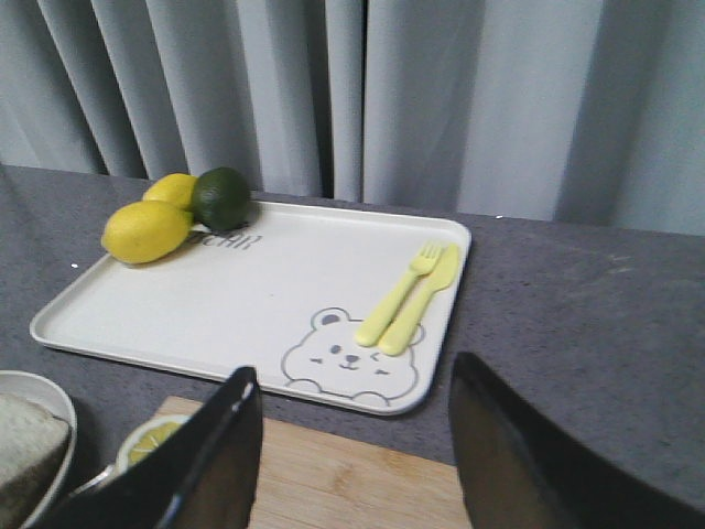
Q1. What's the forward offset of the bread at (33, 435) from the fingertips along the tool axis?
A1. Looks like 19.1 cm.

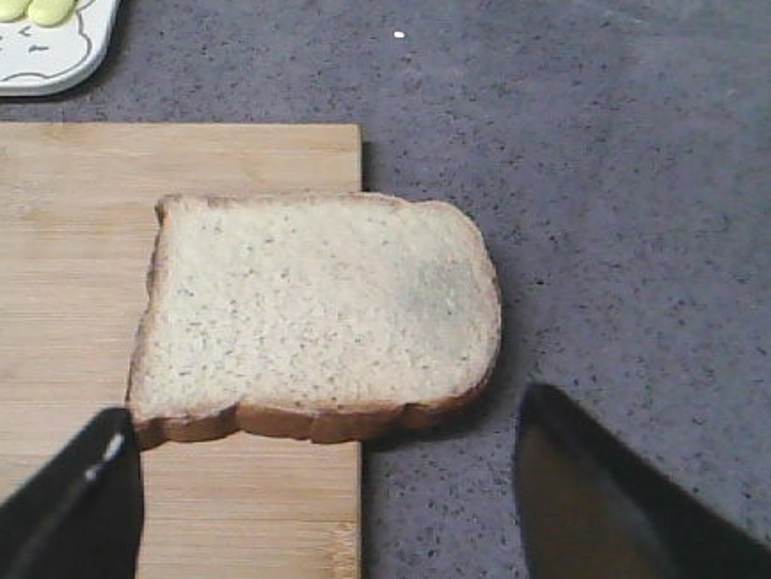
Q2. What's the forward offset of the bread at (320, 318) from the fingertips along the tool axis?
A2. Looks like 20.1 cm.

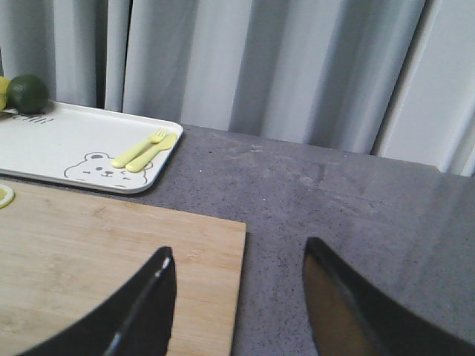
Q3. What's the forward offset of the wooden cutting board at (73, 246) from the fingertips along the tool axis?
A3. Looks like 22.3 cm.

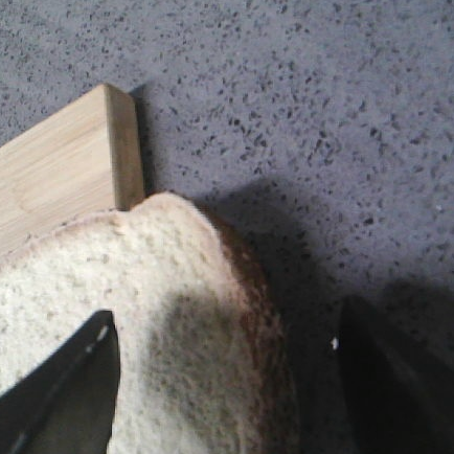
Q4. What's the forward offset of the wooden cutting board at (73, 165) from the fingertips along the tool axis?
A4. Looks like 9.3 cm.

